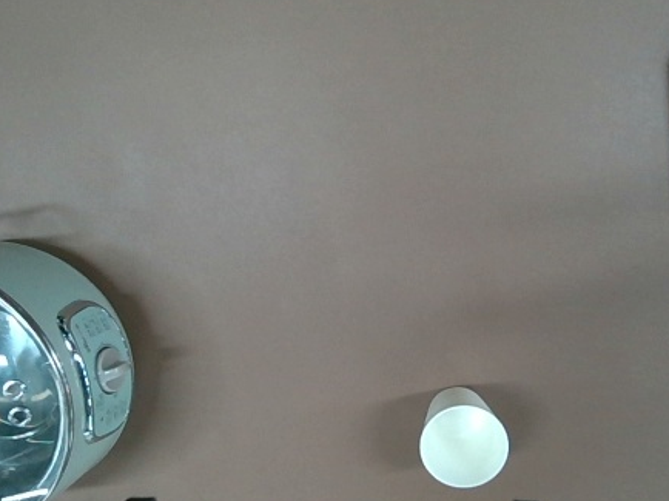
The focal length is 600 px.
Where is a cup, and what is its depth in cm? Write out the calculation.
Location: (464, 446)
Edges: (429, 409), (494, 475)
Size in pixels = √((494 − 429)² + (475 − 409)²) = 93 px
Real size ≈ 8.0 cm
Depth = focal length × real size / size in pixels = 600 × 8.0 / 93 = 51.6 cm
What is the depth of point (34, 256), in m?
0.535
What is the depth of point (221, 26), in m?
0.542
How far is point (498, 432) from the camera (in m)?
0.514
